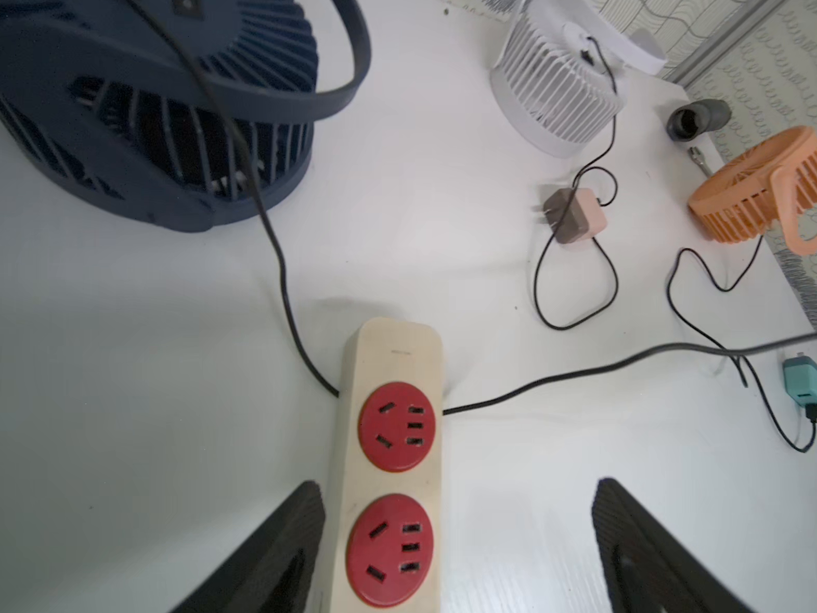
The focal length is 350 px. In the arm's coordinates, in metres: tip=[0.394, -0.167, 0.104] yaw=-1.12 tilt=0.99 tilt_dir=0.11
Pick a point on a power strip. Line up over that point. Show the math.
Power strip: at (377, 580)
Spot straight below the gripper: (392, 491)
Error right in the picture ≈ -0.004 m
Error up in the picture ≈ -0.028 m
Picture right, in the arm's axes = (cos(yaw), sin(yaw)) = (cos(-1.12), sin(-1.12)) = (0.436, -0.900)
Picture up, in the arm's axes = (-sin(yaw), cos(yaw)) = (0.900, 0.436)
Move = error right × picture right + error up × picture up = -0.004 × (0.436, -0.900) + (-0.028) × (0.900, 0.436) = (-0.027, -0.009) m
Target = tip + move = (0.394, -0.167) + (-0.027, -0.009) = (0.367, -0.176) m
Length of the move = √((-0.027)² + (-0.009)²) = 0.028 m
Lined up before moving (within 0.02 m)? 0.028 ≥ 0.02, so no
